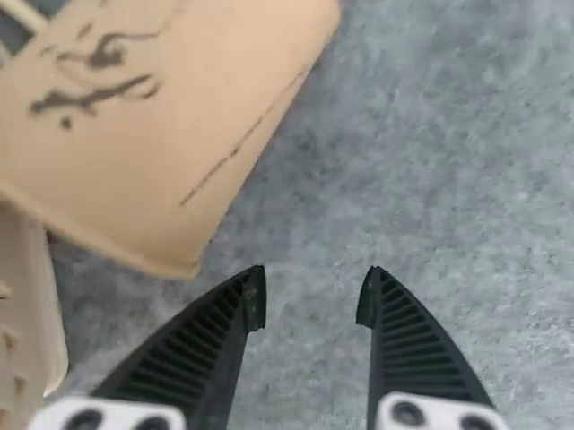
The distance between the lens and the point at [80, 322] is 0.18m.
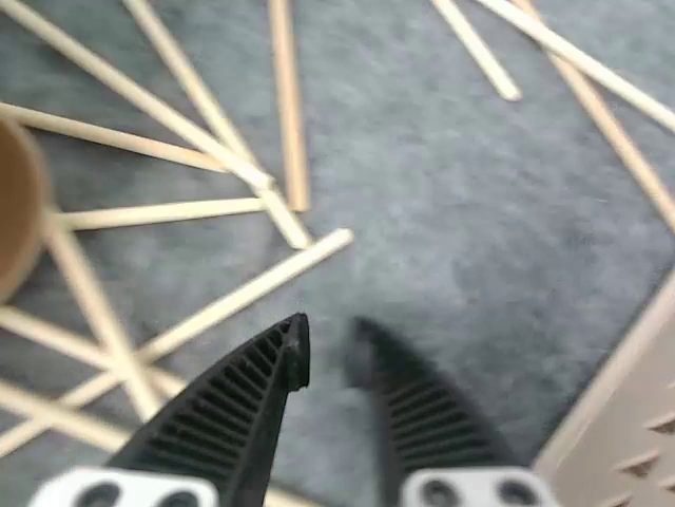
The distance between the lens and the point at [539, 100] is 0.23m.
